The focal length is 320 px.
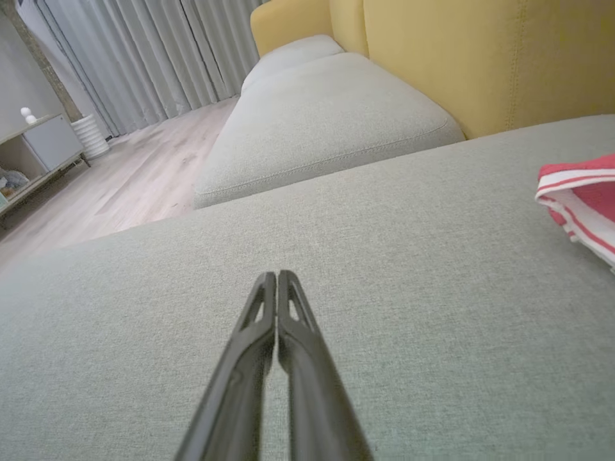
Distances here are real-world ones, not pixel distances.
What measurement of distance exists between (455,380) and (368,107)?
0.623 metres

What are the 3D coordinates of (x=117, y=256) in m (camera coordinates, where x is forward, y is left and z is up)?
(0.412, 0.263, -0.035)

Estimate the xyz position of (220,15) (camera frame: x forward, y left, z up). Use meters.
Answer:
(3.102, 0.844, 2.070)

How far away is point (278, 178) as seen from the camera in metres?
0.624

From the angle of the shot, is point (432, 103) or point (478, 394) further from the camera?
point (432, 103)

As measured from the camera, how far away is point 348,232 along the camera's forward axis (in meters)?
0.316

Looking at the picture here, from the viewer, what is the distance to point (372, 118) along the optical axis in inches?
25.89

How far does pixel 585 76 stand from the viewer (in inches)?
19.14

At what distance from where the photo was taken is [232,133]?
2.765 ft

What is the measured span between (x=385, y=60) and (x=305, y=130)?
67.6cm

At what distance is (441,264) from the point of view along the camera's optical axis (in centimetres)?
25.6

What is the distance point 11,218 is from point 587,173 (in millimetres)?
3069

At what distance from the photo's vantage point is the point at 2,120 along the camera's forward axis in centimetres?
224.0

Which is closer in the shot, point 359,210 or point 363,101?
point 359,210

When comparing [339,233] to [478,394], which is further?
[339,233]

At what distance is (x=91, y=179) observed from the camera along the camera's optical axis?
7.612 ft

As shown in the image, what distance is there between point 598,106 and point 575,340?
47.9 cm
